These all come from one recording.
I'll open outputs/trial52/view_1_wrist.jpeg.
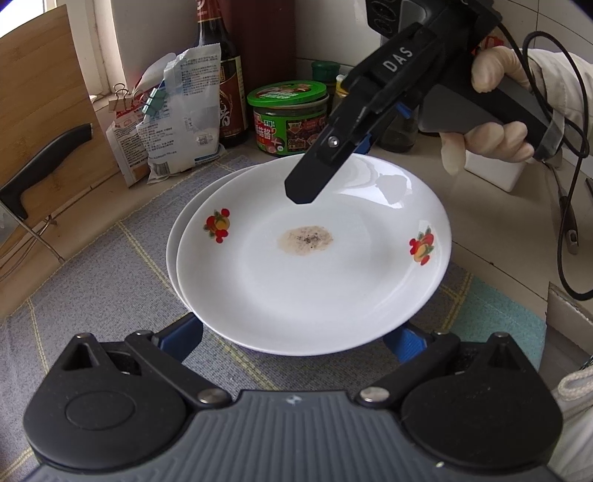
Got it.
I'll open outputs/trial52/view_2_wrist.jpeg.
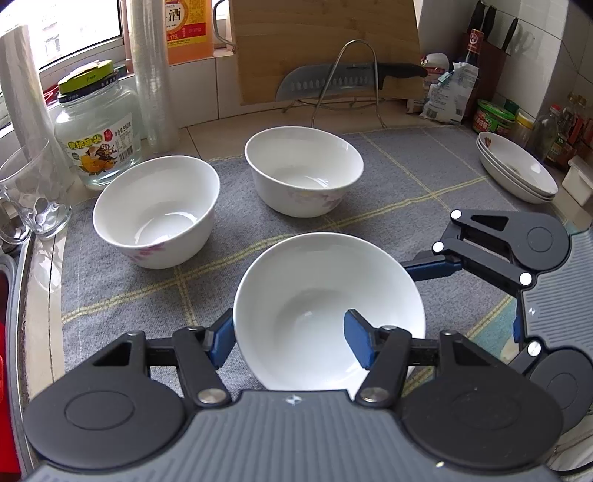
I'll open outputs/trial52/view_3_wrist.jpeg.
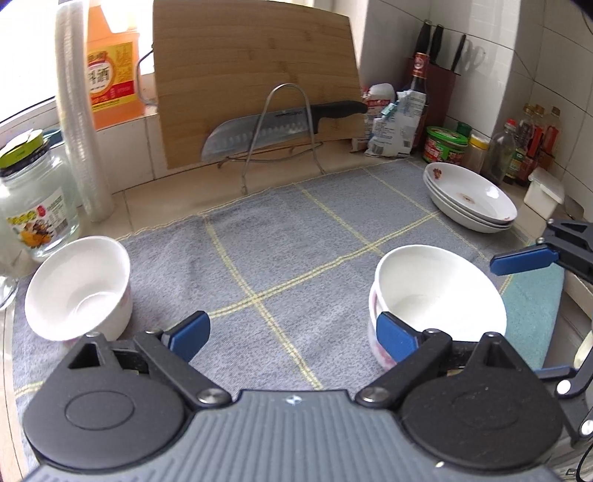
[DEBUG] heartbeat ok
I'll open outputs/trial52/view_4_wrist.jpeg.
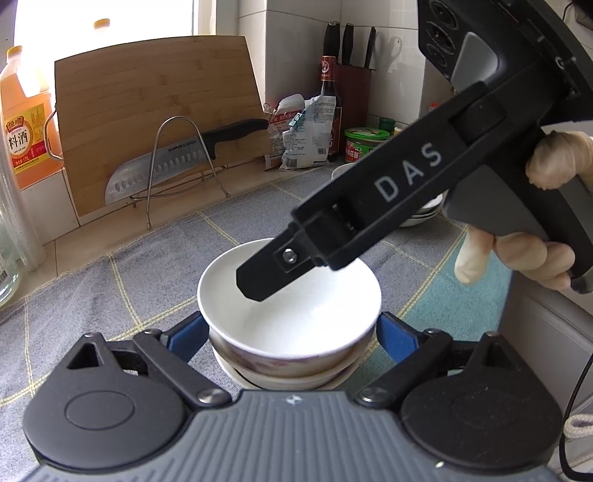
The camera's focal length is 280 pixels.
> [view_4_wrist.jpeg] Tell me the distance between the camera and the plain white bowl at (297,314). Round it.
About 17 centimeters from the camera.
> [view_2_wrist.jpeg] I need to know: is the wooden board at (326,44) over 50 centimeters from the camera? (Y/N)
N
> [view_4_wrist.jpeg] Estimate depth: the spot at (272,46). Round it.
I'd say 48 centimeters.
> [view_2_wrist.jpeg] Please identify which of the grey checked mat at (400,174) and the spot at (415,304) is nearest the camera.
The spot at (415,304) is nearer.
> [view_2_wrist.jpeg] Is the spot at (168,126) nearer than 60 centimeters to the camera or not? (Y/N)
Y
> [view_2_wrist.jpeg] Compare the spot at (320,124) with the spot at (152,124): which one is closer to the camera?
The spot at (152,124) is closer to the camera.
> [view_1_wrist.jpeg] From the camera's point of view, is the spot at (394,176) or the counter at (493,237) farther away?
The counter at (493,237), by depth.
